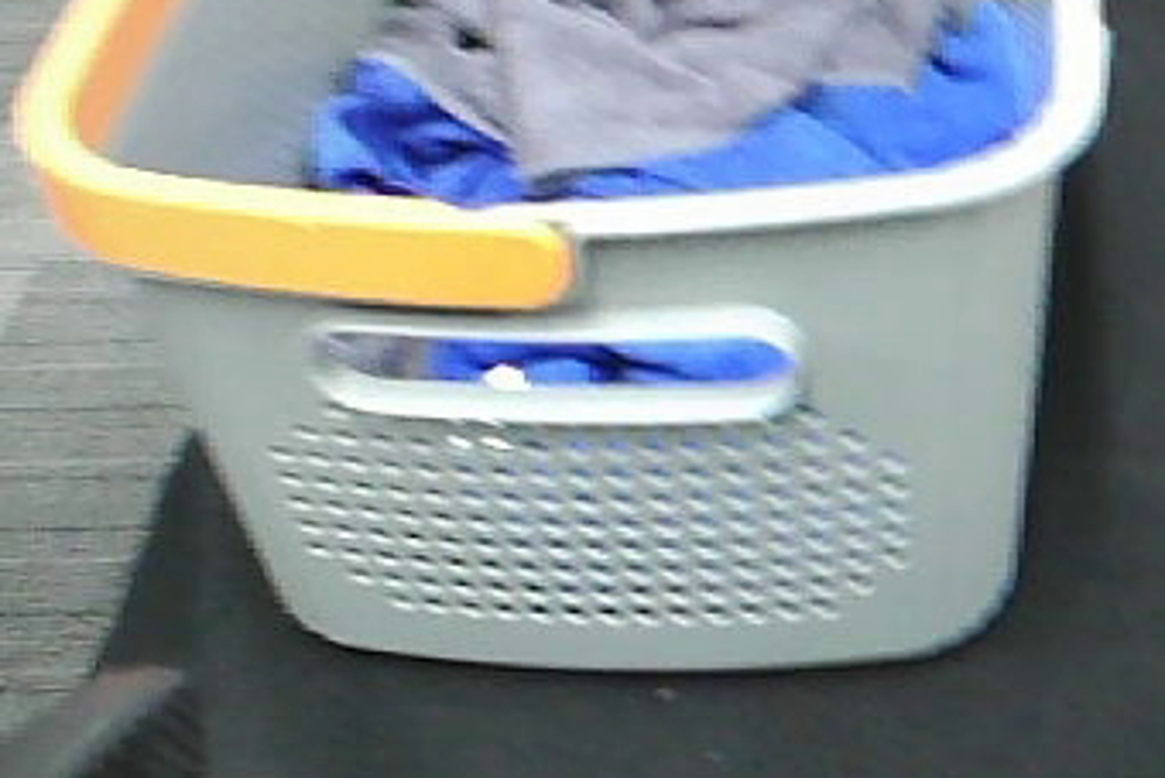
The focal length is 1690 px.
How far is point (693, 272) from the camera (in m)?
0.38
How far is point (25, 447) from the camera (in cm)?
170.4
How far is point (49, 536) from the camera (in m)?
1.62
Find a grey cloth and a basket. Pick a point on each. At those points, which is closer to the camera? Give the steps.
Grey cloth: at (628, 29), depth: about 67.8 cm
Basket: at (817, 508), depth: about 45.0 cm
Depths: 45.0 < 67.8
Answer: basket
